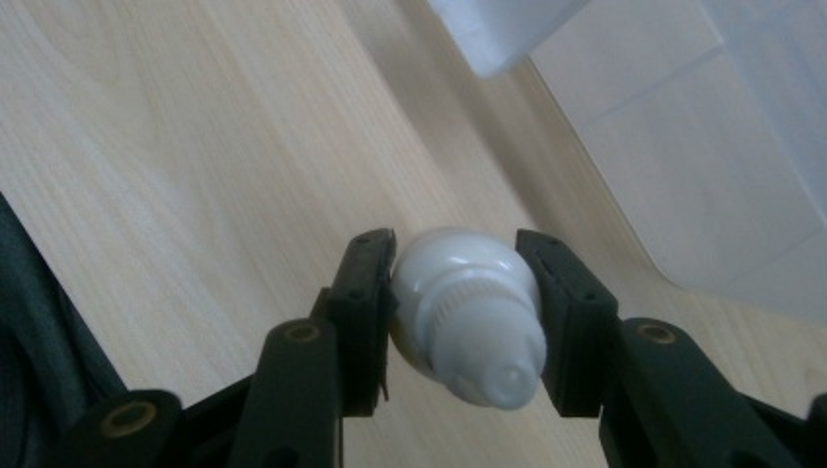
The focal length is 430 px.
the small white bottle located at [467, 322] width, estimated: 2.8 cm
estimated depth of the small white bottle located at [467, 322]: 7.0 cm
